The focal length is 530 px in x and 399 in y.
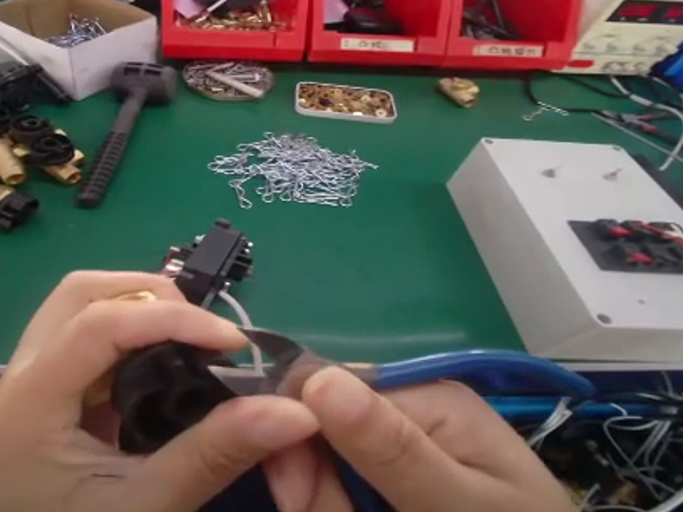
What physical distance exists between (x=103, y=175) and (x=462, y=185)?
0.984 ft

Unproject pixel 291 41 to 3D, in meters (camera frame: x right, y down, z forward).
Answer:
(-0.051, -0.309, 0.532)

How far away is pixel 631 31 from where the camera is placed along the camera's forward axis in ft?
2.084

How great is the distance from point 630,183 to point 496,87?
28.6 centimetres

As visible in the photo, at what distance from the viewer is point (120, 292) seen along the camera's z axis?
16.6 centimetres

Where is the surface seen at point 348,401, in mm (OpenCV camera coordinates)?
(0, 46, 147)

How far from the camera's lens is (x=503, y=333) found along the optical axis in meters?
0.417

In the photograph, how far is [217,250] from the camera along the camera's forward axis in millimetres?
332

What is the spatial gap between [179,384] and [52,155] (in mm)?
310

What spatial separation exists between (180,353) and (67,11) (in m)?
0.582

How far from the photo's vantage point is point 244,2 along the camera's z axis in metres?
0.561

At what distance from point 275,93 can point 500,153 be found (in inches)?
9.59

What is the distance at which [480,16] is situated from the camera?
2.290ft

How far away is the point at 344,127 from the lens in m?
0.526

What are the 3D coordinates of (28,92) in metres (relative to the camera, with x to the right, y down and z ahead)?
(-0.288, -0.196, 0.416)

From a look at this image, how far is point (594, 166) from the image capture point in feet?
1.462

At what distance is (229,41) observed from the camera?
51.5cm
